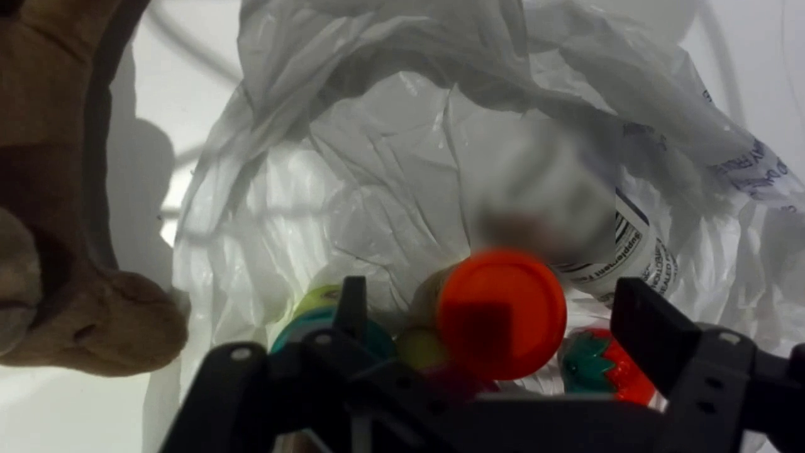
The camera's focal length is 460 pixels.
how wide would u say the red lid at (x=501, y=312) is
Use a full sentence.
The true width of the red lid at (x=501, y=312) is 4.8 centimeters.
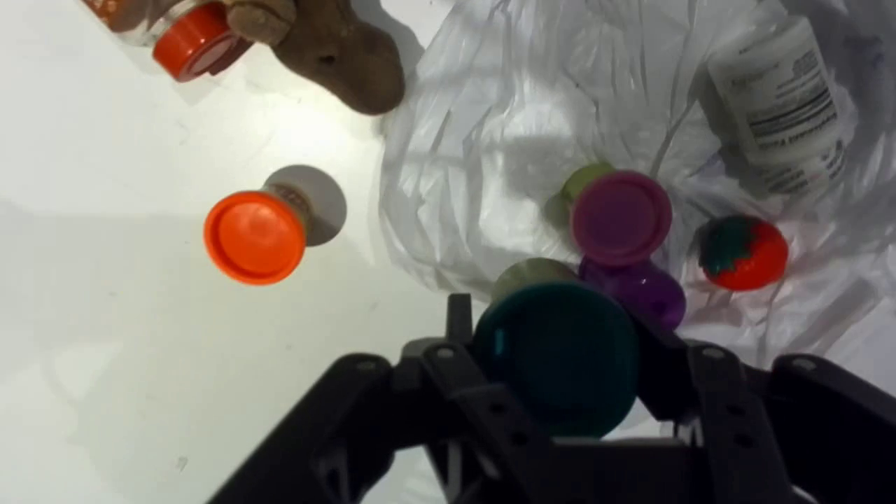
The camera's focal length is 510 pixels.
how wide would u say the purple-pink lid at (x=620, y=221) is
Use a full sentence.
The true width of the purple-pink lid at (x=620, y=221) is 5.1 centimeters.
